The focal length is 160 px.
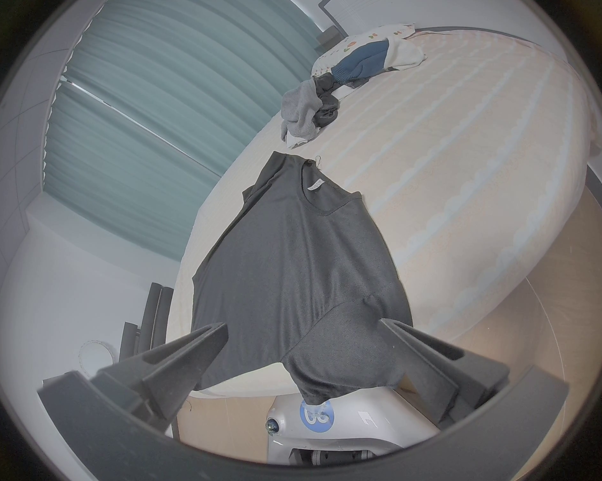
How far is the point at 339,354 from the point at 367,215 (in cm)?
17.4

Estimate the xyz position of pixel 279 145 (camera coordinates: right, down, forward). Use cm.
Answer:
(-8.4, -37.2, 59.2)

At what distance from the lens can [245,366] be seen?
0.761 ft

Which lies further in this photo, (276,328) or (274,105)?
(274,105)

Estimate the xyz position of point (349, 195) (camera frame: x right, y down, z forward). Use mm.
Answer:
(72, -67, 236)

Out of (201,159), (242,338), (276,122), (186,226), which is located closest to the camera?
(242,338)

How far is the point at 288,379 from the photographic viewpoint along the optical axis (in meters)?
0.19

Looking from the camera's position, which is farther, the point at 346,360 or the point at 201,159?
the point at 201,159

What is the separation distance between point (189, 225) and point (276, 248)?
2.11 meters

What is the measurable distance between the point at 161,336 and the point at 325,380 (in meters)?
2.34

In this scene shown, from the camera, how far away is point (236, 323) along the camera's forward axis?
29.0 centimetres

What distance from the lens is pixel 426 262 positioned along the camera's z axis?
0.467 ft

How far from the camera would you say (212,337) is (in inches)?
2.87

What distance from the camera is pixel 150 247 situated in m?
1.91

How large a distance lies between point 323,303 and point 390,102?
422 millimetres

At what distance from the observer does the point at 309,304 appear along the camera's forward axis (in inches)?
8.07

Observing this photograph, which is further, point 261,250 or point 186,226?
point 186,226

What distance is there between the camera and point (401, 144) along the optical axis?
21.6 cm

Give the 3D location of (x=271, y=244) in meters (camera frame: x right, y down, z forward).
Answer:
(-0.059, 0.008, 0.327)

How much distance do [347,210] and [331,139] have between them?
9.08 inches

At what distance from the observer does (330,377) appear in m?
0.16

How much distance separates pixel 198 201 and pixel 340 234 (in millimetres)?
1955

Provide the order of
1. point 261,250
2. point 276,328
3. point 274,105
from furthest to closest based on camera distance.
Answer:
point 274,105 → point 261,250 → point 276,328
